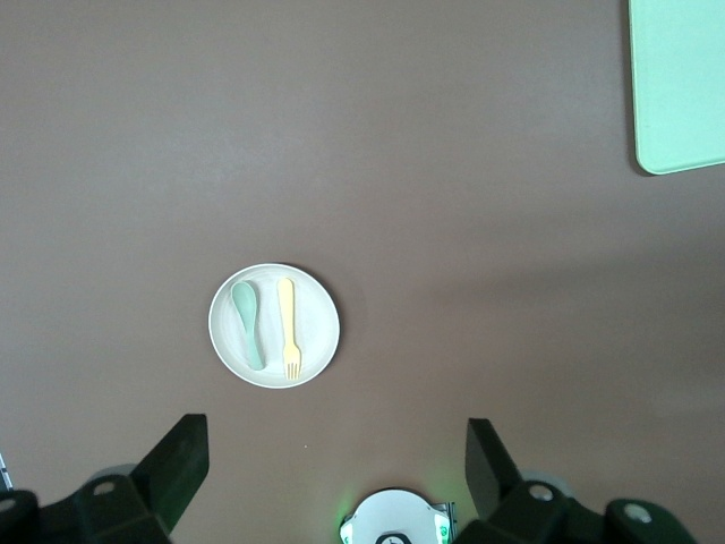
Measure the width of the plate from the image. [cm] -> 20.0
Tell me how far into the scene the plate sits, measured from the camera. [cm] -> 68.4
